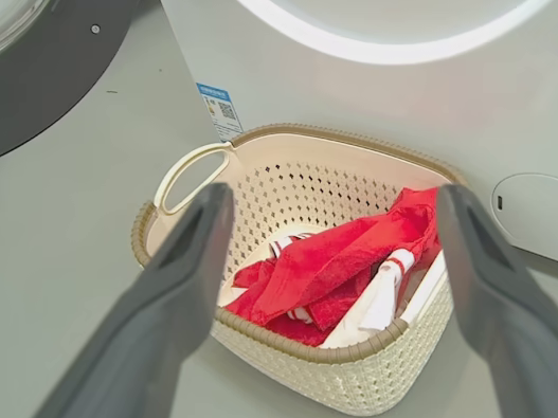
Operator: Checking: how far is the surface at (365, 67) from my camera right now?
Robot: 18.2 inches
Operator: Checking: how far is the surface at (24, 252) from my camera right now?
Robot: 28.9 inches
Operator: Checking: how far is the surface at (100, 114) from my camera right now?
Robot: 38.0 inches
Operator: Checking: how far is the surface at (429, 28) from my camera right now?
Robot: 16.1 inches
Operator: Checking: how far is the surface at (178, 66) from my camera right now?
Robot: 40.5 inches
